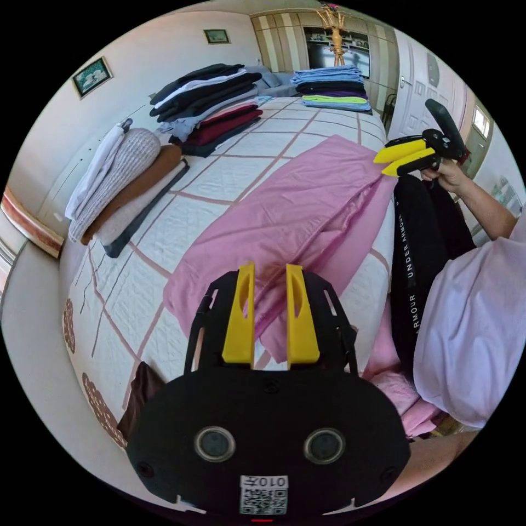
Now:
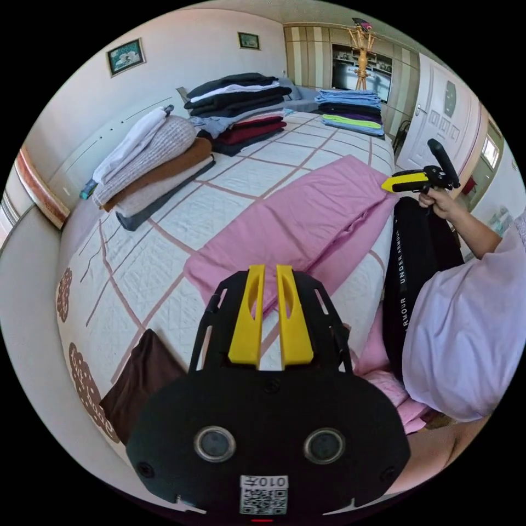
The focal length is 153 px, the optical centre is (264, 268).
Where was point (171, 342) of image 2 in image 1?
[164, 373]
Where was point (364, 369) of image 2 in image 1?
[373, 369]
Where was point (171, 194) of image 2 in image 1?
[145, 212]
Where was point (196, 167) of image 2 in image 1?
[168, 177]
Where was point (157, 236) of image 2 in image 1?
[137, 261]
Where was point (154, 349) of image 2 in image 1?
[149, 381]
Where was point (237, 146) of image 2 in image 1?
[210, 145]
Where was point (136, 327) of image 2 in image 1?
[132, 358]
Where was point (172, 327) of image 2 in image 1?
[162, 359]
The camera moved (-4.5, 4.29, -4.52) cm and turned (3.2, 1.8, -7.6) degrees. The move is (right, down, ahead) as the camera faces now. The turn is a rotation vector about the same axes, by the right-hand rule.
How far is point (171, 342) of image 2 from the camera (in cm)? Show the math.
Same point in image 1: (164, 373)
Lens distortion: too large to triangulate
Estimated depth ~ 23.9 cm
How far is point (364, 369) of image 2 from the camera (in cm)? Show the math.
Same point in image 1: (373, 369)
Lens distortion: too large to triangulate
Estimated depth ~ 39.1 cm
